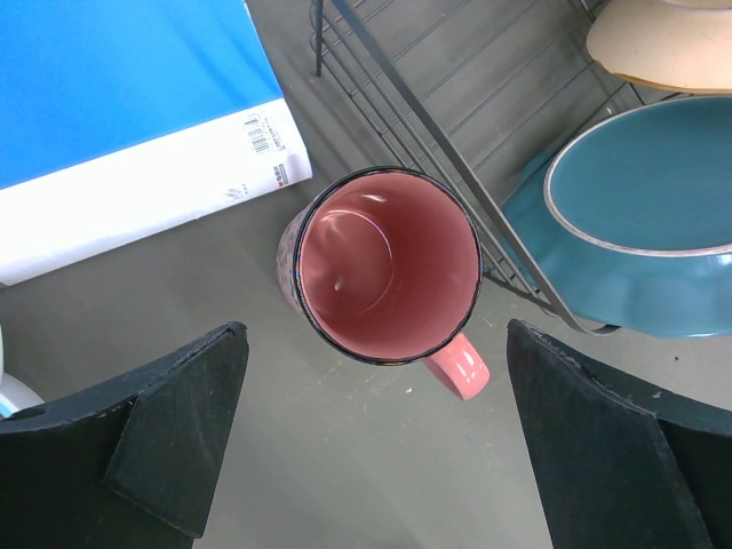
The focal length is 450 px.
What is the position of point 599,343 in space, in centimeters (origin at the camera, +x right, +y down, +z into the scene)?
(18.9, 5.7, 36.7)

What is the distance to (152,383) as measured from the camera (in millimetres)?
92

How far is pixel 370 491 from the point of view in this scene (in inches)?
12.55

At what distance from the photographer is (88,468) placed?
6.9cm

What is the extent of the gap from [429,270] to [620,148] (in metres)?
0.14

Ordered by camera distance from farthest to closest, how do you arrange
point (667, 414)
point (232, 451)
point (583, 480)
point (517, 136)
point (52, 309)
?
point (517, 136) → point (232, 451) → point (52, 309) → point (583, 480) → point (667, 414)

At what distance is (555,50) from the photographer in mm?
345

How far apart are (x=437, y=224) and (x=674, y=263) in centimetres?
11.5

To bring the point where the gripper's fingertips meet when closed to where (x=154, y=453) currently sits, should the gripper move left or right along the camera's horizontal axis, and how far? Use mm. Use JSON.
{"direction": "left", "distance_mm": 44}

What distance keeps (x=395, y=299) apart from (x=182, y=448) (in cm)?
20.7

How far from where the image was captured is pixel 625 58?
277 millimetres

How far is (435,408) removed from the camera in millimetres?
330

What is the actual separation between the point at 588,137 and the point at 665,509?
0.847ft

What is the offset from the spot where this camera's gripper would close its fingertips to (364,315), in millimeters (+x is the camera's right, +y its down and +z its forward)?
(-6, 8, 153)

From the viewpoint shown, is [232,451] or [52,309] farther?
[232,451]

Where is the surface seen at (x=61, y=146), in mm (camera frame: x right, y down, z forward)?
(-176, -73, 251)

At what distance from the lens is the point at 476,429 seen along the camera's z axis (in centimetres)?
34.0

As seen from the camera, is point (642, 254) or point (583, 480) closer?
point (583, 480)

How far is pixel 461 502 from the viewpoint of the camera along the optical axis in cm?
33.9

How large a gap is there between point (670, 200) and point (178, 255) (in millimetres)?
282

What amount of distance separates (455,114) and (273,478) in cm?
28.5

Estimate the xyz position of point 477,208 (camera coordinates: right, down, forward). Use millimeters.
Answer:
(79, -50, 333)

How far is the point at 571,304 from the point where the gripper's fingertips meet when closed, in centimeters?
15.1

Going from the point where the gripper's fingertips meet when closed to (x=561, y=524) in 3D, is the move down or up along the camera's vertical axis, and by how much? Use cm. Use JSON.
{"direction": "down", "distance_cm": 4.0}

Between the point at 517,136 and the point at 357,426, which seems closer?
the point at 357,426

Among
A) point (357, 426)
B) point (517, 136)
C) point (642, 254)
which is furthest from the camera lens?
point (517, 136)

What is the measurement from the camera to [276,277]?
0.970 ft
